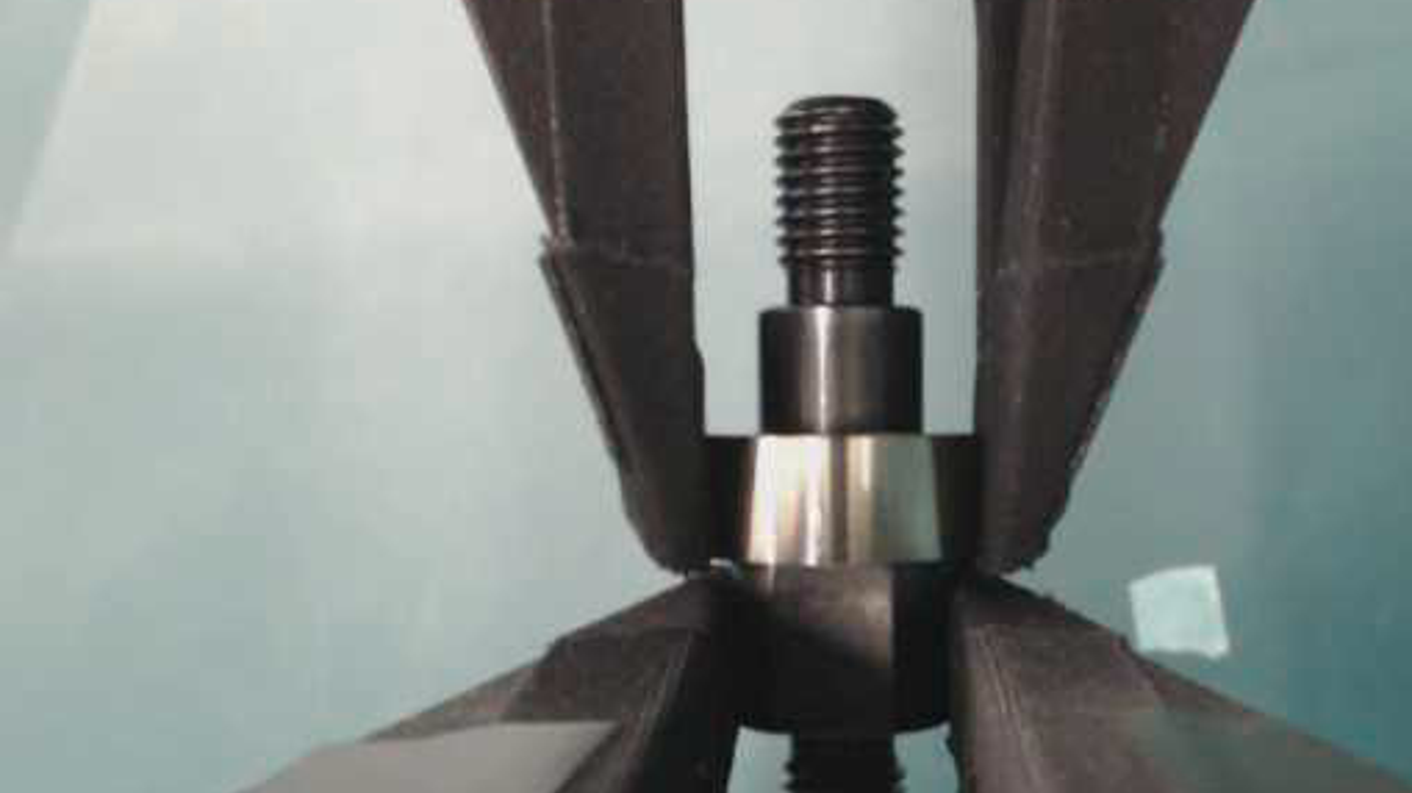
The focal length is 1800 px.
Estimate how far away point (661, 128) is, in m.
0.115
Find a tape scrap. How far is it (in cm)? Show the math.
Pixel: (1183, 608)
Opposite edges: (1133, 621), (1224, 610)
Size in pixels = √((1224 - 1133)² + (621 - 610)²) = 92 px
True size ≈ 1.2 cm
Depth = focal length · true size / size in pixels = 1800 · 1.2 / 92 = 23.5 cm
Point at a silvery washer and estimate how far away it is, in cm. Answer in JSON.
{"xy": [830, 500], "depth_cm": 14.9}
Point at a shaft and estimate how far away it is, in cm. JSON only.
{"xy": [841, 201], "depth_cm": 15.3}
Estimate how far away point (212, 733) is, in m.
0.248
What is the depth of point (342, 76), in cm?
29.7
